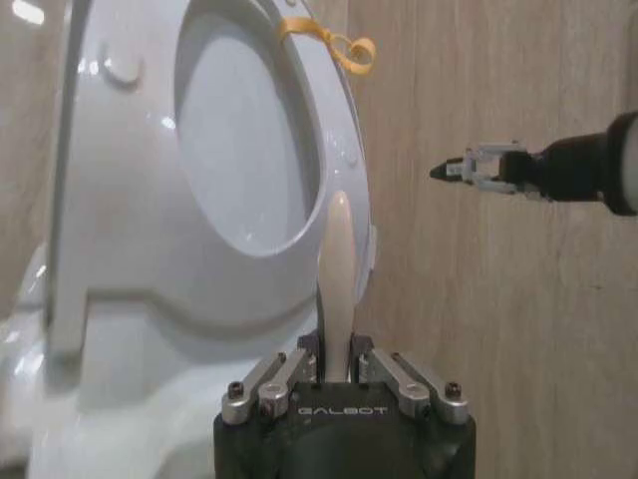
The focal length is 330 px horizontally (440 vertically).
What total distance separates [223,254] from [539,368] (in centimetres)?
57.6

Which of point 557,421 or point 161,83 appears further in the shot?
point 557,421

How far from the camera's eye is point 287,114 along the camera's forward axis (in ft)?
1.688

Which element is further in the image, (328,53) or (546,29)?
(546,29)

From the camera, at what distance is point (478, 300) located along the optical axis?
0.669 metres

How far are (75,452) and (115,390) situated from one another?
48 mm

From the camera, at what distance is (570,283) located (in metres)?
0.555

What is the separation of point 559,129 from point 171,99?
2.101ft

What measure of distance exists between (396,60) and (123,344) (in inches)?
31.75

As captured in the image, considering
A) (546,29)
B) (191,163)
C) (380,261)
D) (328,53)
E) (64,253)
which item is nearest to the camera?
(64,253)

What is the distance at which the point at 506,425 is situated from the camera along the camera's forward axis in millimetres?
618

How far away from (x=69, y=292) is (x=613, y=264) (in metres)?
0.732

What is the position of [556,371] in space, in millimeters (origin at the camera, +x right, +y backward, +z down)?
(410, -565, 171)

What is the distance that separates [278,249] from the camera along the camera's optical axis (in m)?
0.407

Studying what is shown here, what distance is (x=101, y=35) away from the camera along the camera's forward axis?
30.0 cm

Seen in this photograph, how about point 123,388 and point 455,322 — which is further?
point 455,322

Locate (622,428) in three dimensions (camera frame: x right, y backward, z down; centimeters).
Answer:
(46.4, -50.1, 21.8)

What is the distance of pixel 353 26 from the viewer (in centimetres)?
99.0

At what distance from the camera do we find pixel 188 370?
0.363m

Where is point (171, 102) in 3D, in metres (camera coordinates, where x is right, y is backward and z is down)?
(-0.157, -0.328, -0.108)

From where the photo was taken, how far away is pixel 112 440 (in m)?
0.287

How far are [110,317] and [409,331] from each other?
63.1 cm

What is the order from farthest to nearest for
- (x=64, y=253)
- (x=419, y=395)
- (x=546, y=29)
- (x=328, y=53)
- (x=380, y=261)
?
1. (x=380, y=261)
2. (x=546, y=29)
3. (x=328, y=53)
4. (x=64, y=253)
5. (x=419, y=395)
